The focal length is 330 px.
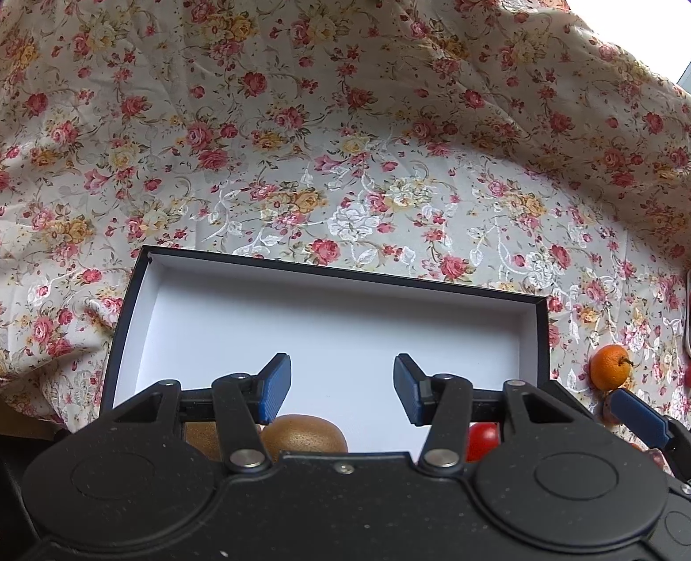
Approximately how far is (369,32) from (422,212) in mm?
189

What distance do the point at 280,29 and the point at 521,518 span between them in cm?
35.2

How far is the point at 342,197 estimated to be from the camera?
29.8 centimetres

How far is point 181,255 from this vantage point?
0.766 feet

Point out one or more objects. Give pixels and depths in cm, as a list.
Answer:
- cherry tomato (482,440): 19.2 cm
- brown kiwi (304,434): 17.9 cm
- flowered cloth (343,129): 32.0 cm
- black box (544,332): 20.8 cm

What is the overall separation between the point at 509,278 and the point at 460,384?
20.9 cm

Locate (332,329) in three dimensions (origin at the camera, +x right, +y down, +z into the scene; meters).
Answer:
(-0.010, 0.037, 0.245)

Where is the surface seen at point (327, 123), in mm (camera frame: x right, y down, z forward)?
(-18, -162, 314)

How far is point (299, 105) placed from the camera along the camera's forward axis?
297 millimetres

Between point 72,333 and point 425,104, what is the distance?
41.4 cm

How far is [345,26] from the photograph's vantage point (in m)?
0.249

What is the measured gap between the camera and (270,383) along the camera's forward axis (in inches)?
4.21

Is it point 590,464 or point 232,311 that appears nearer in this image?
point 590,464

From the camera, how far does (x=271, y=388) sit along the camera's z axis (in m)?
0.107

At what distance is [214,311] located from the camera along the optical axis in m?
0.250

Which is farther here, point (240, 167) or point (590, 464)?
point (240, 167)

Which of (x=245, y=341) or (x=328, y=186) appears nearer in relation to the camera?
(x=245, y=341)

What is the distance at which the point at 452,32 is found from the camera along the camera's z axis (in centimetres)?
24.3
